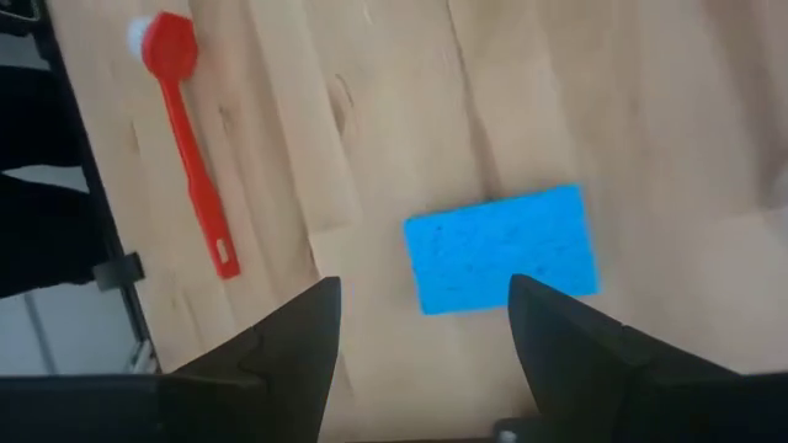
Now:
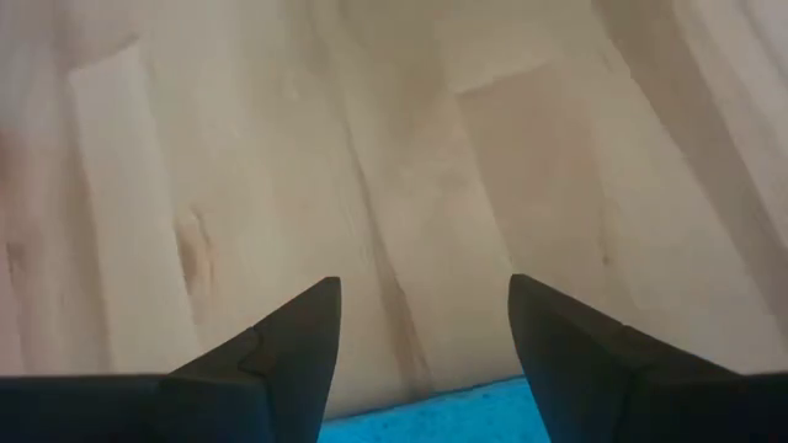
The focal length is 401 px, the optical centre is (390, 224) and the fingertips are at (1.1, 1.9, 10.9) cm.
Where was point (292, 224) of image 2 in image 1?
[408, 87]
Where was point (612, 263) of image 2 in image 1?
[638, 115]
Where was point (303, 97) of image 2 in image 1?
out of view
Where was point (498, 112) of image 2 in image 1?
out of view
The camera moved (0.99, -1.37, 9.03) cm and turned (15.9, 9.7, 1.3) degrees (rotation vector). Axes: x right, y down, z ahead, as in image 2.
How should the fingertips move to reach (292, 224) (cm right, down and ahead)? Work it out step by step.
In image 1: (408, 87)
Lens distortion: small
Corrected for the turn = (408, 87) rotated by (-15.9, -9.7, -1.3) degrees = (339, 203)
Parallax in x = 339 - 292 = 47 px
Pixels from centre = 339 - 390 = -51 px
Depth = (focal length · move right - pixels from centre · move ahead) / parallax = (401 · 0.99 - (-51) · 9.03) / 47 = (396.99 - (-460.53)) / 47 = 857.52 / 47 = 18.2 cm
Right of the camera = (x - centre x) · depth / focal length = (292 - 390) · 18.2 / 401 = -4.4 cm
Down from the camera = (y - centre y) · depth / focal length = (224 - 224) · 18.2 / 401 = 0.0 cm
From the fingertips = (right, down, depth) - fingertips = (-4.4, 0.0, 18.2) - (1.1, 1.9, 10.9) = (-5.5, -1.9, 7.3) cm
Between the fingers? no
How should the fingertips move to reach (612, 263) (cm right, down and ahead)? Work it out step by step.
In image 1: (638, 115)
Lens distortion: small
Corrected for the turn = (638, 115) rotated by (-15.9, -9.7, -1.3) degrees = (545, 229)
Parallax in x = 545 - 612 = -67 px
Pixels from centre = 545 - 390 = 155 px
Depth = (focal length · move right - pixels from centre · move ahead) / parallax = (401 · 0.99 - 155 · 9.03) / (-67) = (396.99 - 1399.65) / (-67) = -1002.66 / (-67) = 15.0 cm
Right of the camera = (x - centre x) · depth / focal length = (612 - 390) · 15.0 / 401 = 8.3 cm
Down from the camera = (y - centre y) · depth / focal length = (263 - 224) · 15.0 / 401 = 1.5 cm
From the fingertips = (right, down, depth) - fingertips = (8.3, 1.5, 15.0) - (1.1, 1.9, 10.9) = (7.2, -0.4, 4.1) cm
Between the fingers? no
